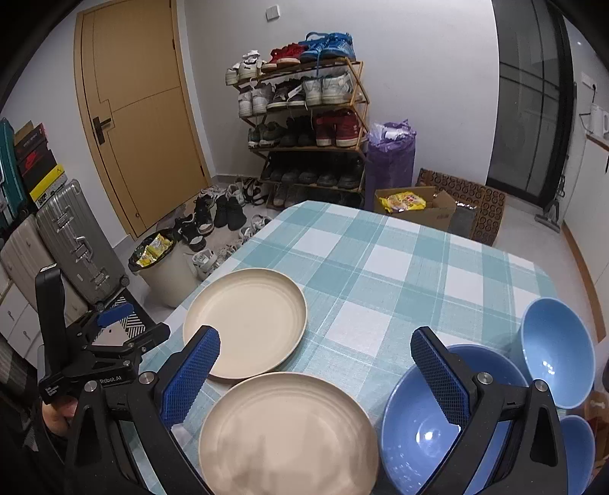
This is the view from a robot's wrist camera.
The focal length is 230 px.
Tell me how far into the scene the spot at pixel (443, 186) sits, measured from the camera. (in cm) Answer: 99.3
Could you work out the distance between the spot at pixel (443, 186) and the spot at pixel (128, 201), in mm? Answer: 2095
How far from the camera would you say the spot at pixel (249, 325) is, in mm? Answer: 338
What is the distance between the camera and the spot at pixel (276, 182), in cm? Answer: 131.2
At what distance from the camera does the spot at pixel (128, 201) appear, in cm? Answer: 131.6
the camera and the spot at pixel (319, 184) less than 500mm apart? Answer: No
